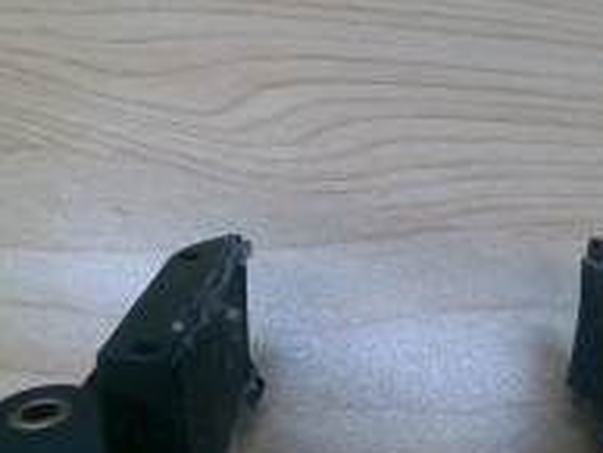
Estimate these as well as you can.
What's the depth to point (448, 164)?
0.127 m.
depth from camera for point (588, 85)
0.135 m or so.
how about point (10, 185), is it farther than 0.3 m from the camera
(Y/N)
N.
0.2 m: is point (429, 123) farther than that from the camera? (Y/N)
N.
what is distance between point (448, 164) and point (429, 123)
Roughly 0.010 m in a straight line.
